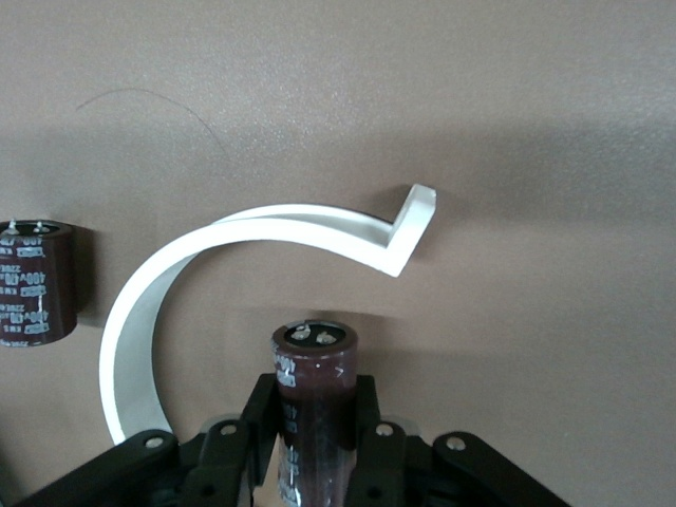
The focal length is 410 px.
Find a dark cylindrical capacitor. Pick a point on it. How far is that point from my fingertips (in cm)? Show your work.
Where the fingertips would meet: at (315, 412), depth ≈ 16.4 cm
Dark cylindrical capacitor: at (36, 247), depth ≈ 15.4 cm
Forward = object depth - fingertip depth = 15.4 - 16.4 = -1.0 cm
Right of the fingertips ≈ -10.6 cm
Down from the fingertips ≈ -6.6 cm
Total distance = sqrt(forward^2 + right^2 + down^2) = sqrt((-1.0)^2 + (-10.6)^2 + (-6.6)^2) = 12.5 cm
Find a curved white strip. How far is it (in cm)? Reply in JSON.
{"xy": [357, 237], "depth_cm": 12.8}
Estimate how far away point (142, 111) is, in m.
0.156
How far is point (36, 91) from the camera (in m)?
0.162
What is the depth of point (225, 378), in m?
0.183
